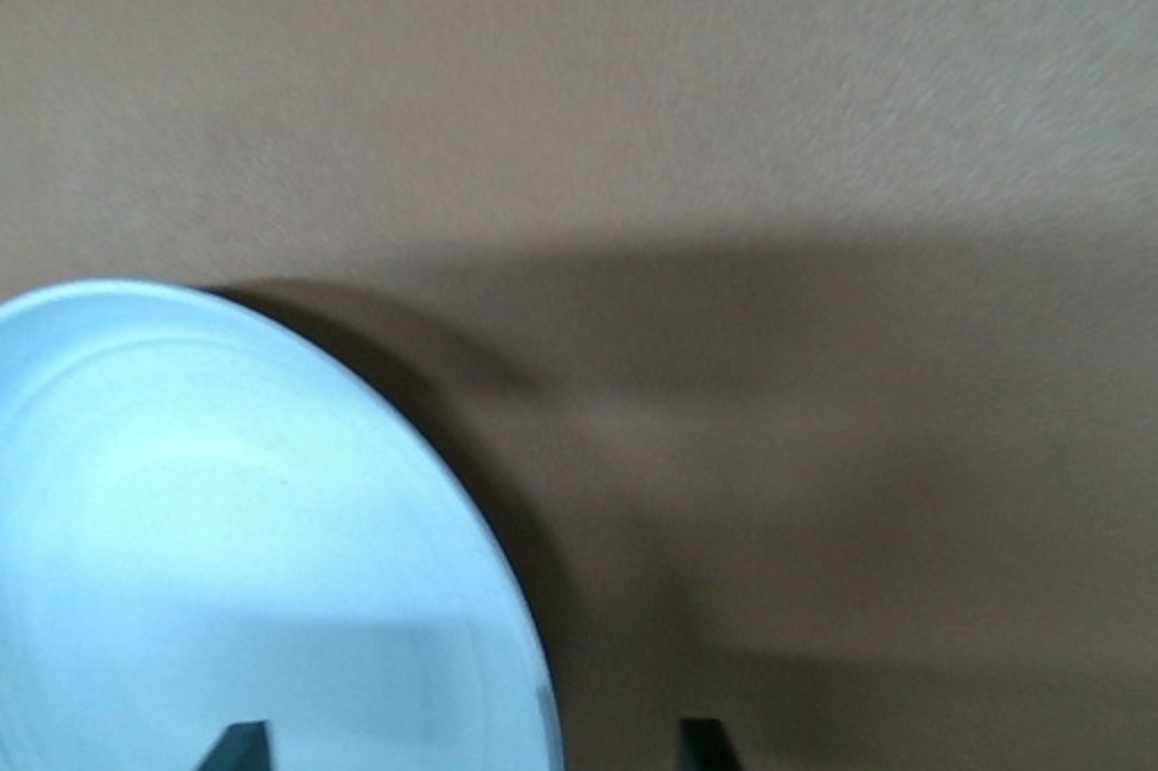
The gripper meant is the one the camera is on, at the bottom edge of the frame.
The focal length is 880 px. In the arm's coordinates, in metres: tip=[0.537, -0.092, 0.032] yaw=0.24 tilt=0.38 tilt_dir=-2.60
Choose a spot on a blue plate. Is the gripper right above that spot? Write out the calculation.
Blue plate: pixel (186, 588)
Spot straight below the gripper: (550, 651)
Offset right in the image: about -0.099 m
Offset up in the image: about 0.005 m
Image right, in the arm's axes = (cos(yaw), sin(yaw)) = (cos(0.24), sin(0.24)) = (0.971, 0.238)
Image up, in the arm's axes = (-sin(yaw), cos(yaw)) = (-0.238, 0.971)
Move = offset right * image right + offset up * image up = -0.099 * (0.971, 0.238) + 0.005 * (-0.238, 0.971) = (-0.097, -0.019) m
New position = tip + move = (0.537, -0.092) + (-0.097, -0.019) = (0.440, -0.111) m
Length of the move = sqrt((-0.097)^2 + (-0.019)^2) = 0.099 m
Lined up (within 0.02 m)? 0.099 >= 0.02, so no
